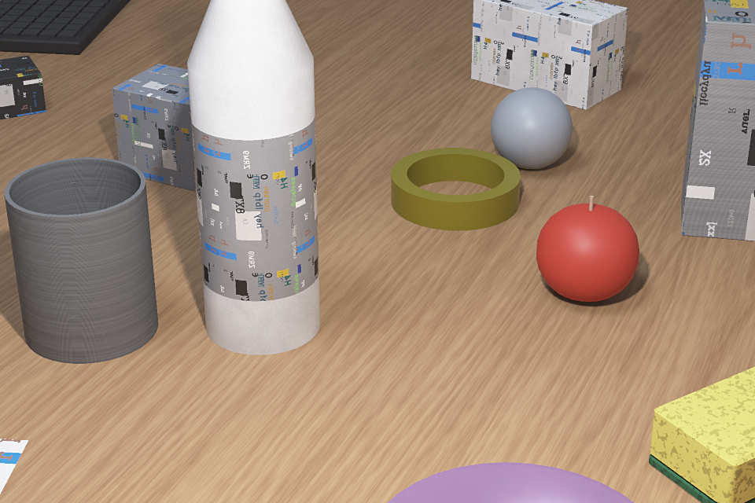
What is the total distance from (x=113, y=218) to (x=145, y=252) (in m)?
0.043

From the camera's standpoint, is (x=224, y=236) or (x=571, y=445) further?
(x=224, y=236)

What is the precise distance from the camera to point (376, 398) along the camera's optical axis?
2.752 ft

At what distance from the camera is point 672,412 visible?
0.759 metres

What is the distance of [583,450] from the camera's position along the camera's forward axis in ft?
2.598

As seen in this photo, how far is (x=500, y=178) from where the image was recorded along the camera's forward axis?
1.083m

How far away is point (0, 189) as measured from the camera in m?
1.102

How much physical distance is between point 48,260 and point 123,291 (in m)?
0.051

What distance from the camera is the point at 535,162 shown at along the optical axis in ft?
3.634

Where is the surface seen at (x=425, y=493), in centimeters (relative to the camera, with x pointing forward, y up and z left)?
(72.8, -12.8, -2.6)

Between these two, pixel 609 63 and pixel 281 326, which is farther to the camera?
pixel 609 63

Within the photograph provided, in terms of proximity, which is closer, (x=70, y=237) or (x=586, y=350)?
(x=70, y=237)

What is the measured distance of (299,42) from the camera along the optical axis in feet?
2.669

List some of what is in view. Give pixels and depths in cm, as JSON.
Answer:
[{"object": "ball", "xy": [532, 128], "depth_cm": 109.1}, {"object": "box", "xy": [550, 47], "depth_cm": 124.4}]

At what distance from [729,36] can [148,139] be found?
45.4cm

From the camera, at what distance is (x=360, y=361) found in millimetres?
876

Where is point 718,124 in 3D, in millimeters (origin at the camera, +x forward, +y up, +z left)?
(982, 91, -244)

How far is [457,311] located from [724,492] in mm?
255
